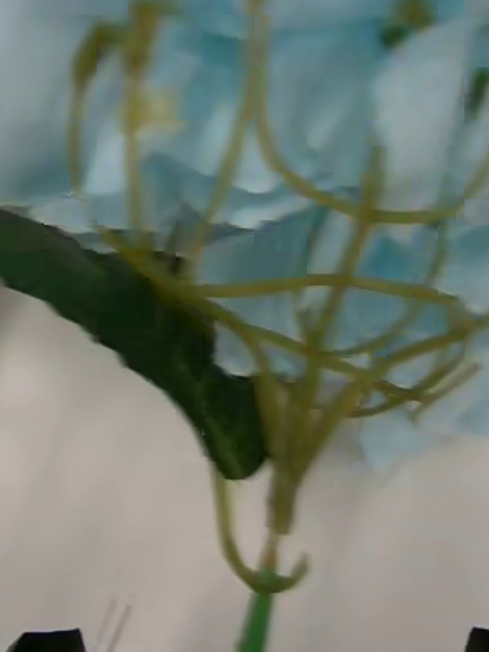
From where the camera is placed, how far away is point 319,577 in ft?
0.588

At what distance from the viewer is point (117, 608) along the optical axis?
186 mm

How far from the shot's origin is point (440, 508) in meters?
0.176

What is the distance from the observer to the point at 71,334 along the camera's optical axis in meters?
0.192

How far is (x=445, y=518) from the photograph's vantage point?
0.576 ft

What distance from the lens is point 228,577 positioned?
0.182 metres

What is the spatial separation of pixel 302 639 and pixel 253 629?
1.4 cm

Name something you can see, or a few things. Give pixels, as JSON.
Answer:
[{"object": "blue flower", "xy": [314, 133]}]

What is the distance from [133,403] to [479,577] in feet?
0.357

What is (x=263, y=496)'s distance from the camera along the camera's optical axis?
0.597ft

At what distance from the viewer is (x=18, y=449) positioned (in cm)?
19.4

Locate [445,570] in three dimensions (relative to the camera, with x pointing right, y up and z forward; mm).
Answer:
(56, -68, 175)

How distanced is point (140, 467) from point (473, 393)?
0.312 feet

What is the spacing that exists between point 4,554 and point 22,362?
0.186 feet

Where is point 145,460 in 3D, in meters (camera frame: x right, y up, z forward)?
(-0.028, -0.038, 0.184)
